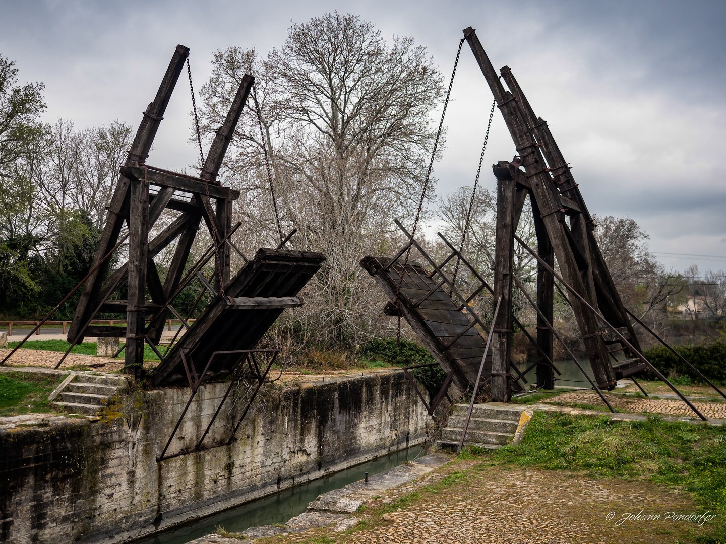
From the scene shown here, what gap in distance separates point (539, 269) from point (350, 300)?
7.81 metres

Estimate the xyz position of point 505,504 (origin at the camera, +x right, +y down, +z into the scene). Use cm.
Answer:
(126, 206, 483)

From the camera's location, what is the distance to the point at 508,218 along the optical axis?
8469 millimetres

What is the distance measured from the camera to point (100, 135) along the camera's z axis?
1228 inches

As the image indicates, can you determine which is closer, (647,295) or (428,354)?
(428,354)

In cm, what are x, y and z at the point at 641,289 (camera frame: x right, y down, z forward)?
(1947, 125, 3834)

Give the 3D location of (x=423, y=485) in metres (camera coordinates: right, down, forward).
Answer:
(0.61, 2.17, 5.54)

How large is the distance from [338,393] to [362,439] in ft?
6.01

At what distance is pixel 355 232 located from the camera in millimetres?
17969

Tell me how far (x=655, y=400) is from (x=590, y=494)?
13.2ft

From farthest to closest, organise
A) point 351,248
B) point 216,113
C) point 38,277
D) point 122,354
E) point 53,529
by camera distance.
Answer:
point 38,277
point 216,113
point 351,248
point 122,354
point 53,529

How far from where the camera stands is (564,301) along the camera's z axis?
95.6ft

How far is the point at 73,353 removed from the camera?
46.3 ft

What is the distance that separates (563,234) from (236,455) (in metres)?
7.33

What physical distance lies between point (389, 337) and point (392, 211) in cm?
471

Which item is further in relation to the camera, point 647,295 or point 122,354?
point 647,295

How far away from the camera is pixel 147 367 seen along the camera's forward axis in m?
9.81

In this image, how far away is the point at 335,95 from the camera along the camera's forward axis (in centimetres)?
2233

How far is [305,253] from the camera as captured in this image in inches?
355

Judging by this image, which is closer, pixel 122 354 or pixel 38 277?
pixel 122 354

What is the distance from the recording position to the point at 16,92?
23141mm

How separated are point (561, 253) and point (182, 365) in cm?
652

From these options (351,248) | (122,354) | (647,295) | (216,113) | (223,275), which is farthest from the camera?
(647,295)
